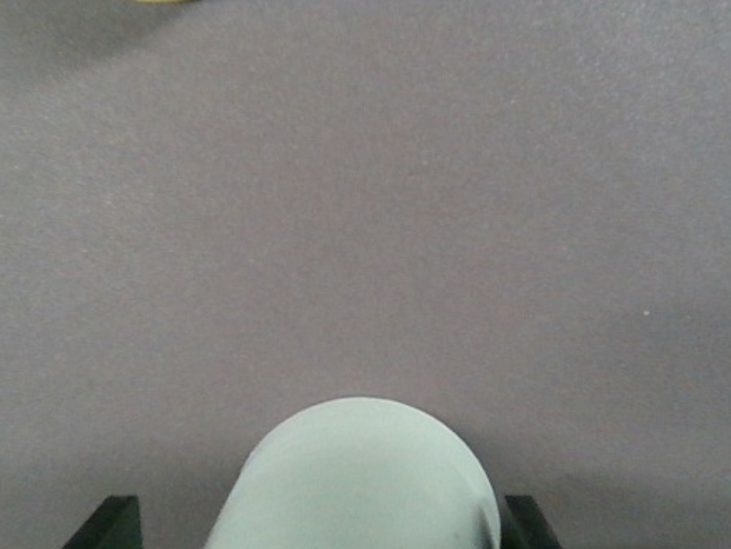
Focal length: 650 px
Seen from the camera, the spot at pixel (x=451, y=182) lies at a depth of 6.9 inches.
Of the spot at pixel (x=553, y=287) and the mint green cup at (x=346, y=543), the shallower in depth is the mint green cup at (x=346, y=543).
Measured from the camera, the spot at pixel (x=680, y=421) is 6.8 inches away.
Judging by eye, the spot at pixel (x=105, y=362) is 7.2 inches from the camera.
From where the picture was taken, the spot at pixel (x=461, y=161) is about 6.8 inches away.
The real-world distance between the mint green cup at (x=346, y=543) and the spot at pixel (x=469, y=65) is approximately 4.8 inches.
The distance separating the spot at pixel (x=461, y=161) and the spot at pixel (x=167, y=509) is roughly 5.1 inches.
